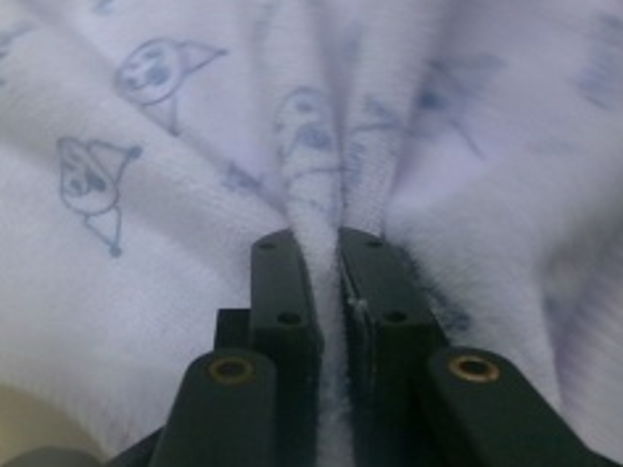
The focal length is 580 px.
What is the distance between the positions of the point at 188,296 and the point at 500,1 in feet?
0.316

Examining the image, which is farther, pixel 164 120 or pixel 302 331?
pixel 164 120

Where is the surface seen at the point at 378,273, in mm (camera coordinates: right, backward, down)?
(10, -86, 6)

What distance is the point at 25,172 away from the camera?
11.2 cm

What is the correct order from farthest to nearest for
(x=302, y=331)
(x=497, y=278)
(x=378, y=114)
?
(x=378, y=114), (x=497, y=278), (x=302, y=331)

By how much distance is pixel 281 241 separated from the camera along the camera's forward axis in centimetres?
9.5

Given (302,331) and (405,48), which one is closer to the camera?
(302,331)

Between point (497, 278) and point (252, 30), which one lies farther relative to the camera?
point (252, 30)

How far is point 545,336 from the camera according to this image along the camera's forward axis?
9.4 cm

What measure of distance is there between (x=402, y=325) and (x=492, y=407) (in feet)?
0.048

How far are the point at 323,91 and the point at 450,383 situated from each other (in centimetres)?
7.1

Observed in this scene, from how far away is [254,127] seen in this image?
4.58 inches

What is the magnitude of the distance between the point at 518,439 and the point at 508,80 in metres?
0.084

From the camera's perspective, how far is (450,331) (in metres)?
0.094

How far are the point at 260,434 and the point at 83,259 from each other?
56mm

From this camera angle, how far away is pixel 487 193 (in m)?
0.103

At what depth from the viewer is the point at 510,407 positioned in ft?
0.210

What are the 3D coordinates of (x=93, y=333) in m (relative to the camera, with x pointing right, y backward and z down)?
(-0.036, -0.091, 0.017)

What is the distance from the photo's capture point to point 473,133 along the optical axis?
116mm

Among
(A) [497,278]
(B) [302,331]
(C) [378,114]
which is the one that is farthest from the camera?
(C) [378,114]

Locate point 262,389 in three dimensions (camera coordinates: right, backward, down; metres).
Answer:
(-0.006, -0.064, 0.017)

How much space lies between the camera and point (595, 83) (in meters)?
0.119

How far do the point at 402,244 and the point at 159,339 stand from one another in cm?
4.4
